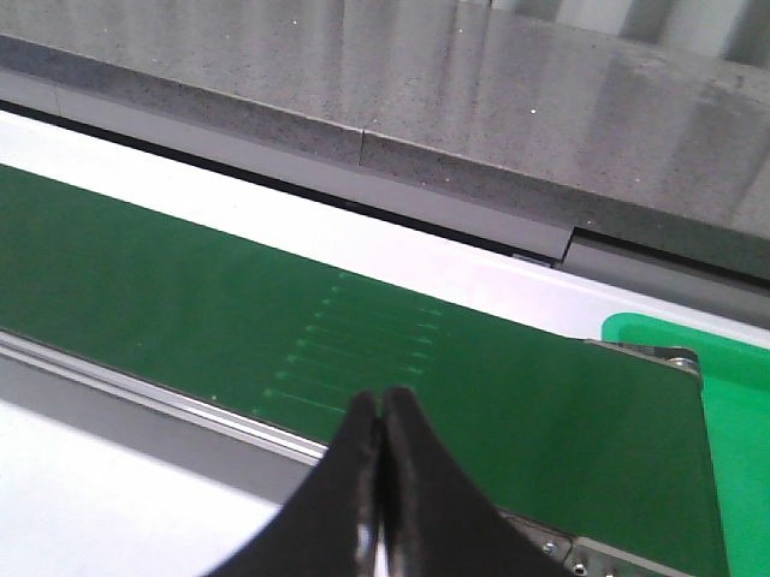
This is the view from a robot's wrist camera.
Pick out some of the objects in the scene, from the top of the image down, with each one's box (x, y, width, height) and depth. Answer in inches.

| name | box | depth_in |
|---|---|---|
| gray stone slab | [0, 0, 770, 280] | 25.6 |
| gray stone slab | [0, 69, 59, 46] | 26.6 |
| gray stone slab | [57, 87, 514, 173] | 24.2 |
| dark green flat panel | [0, 168, 725, 408] | 13.6 |
| gray stone slab | [559, 237, 211, 90] | 22.8 |
| bright green plastic tray | [603, 314, 167, 263] | 19.5 |

